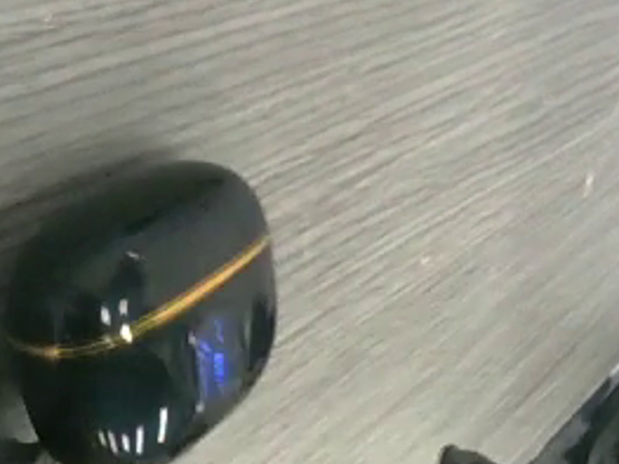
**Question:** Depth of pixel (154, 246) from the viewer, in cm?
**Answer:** In this image, the depth of pixel (154, 246) is roughly 13 cm.

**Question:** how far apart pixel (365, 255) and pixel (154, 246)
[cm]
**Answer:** The Euclidean distance from pixel (365, 255) to pixel (154, 246) measures 9 cm.

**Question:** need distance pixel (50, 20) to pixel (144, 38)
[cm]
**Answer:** The real-world distance between pixel (50, 20) and pixel (144, 38) is approximately 2 cm.

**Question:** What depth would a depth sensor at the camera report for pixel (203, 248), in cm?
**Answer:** The camera's distance to pixel (203, 248) comes out to 14 cm.

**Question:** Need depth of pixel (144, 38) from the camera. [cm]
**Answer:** The z-distance from the camera to pixel (144, 38) is 16 cm.

